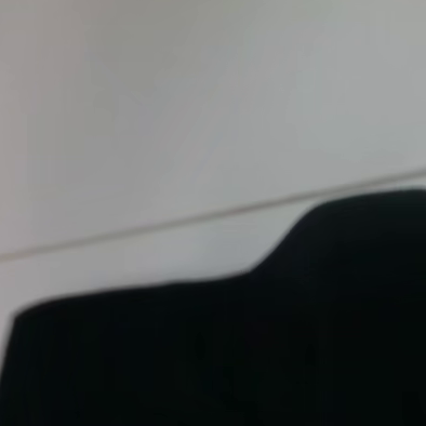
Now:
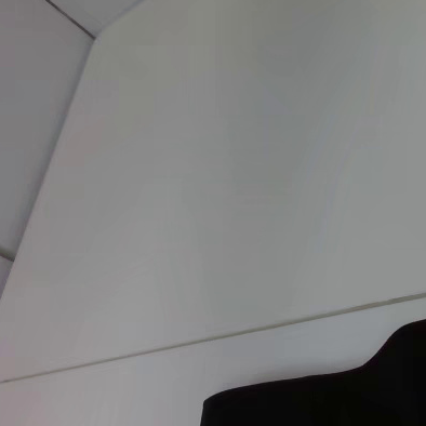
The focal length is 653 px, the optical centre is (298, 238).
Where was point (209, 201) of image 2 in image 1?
[50, 87]
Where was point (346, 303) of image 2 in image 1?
[228, 203]
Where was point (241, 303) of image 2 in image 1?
[82, 205]
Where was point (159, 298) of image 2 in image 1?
out of view
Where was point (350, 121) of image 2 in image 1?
out of view
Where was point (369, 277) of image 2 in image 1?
[261, 171]
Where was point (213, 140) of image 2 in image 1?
[65, 18]
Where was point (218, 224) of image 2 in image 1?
[61, 113]
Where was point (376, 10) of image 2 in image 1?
out of view
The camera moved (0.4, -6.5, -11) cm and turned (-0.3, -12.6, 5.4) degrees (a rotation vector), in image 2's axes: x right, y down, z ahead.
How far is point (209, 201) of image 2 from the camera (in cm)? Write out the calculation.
In image 1: (50, 87)
Lens distortion: small
With the camera's turn undone = (50, 87) rotated by (0.3, 12.6, -5.4) degrees = (191, 108)
Shift in y = 108 - 201 = -93 px
Pixels from centre = 108 - 238 = -130 px
Depth = (focal length * move down - pixels from centre * move ahead) / shift = (653 * (-6.5) - (-130) * (-11)) / (-93) = (-4244.5 - 1430) / (-93) = -5674.5 / (-93) = 61.0 cm
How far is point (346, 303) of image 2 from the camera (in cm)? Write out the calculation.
In image 1: (228, 203)
Lens distortion: small
With the camera's turn undone = (228, 203) rotated by (0.3, 12.6, -5.4) degrees = (369, 200)
Shift in y = 200 - 303 = -103 px
Pixels from centre = 200 - 238 = -38 px
Depth = (focal length * move down - pixels from centre * move ahead) / shift = (653 * (-6.5) - (-38) * (-11)) / (-103) = (-4244.5 - 418) / (-103) = -4662.5 / (-103) = 45.3 cm
